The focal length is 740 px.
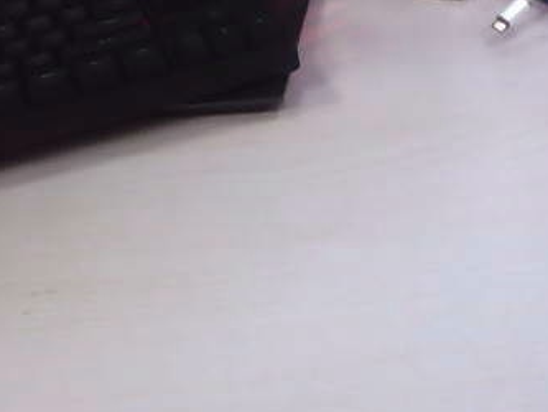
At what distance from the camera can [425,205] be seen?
1.101 feet

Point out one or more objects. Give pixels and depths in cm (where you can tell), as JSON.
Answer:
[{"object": "loose white cable", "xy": [512, 12]}, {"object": "black keyboard", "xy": [30, 37], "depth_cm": 41.7}]

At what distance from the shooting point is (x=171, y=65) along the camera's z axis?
1.306 ft

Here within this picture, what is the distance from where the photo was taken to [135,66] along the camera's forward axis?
0.393 metres

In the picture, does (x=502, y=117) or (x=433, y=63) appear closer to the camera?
(x=502, y=117)

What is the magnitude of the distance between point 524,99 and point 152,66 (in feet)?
0.652

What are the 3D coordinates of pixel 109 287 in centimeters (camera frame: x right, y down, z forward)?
(-6.9, 3.4, 31.8)

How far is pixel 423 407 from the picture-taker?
249 mm

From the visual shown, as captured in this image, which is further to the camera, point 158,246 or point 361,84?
point 361,84

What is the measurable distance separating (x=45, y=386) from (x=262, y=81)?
209mm

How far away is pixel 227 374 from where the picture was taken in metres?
0.271

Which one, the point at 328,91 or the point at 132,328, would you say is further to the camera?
the point at 328,91

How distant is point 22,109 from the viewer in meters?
0.381

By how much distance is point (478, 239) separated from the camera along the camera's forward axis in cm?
31.2

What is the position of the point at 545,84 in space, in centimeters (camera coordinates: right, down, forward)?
(15.1, -6.7, 40.7)

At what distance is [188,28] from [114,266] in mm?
149

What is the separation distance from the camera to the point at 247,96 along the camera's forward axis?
41.4cm

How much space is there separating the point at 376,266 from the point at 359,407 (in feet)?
0.235
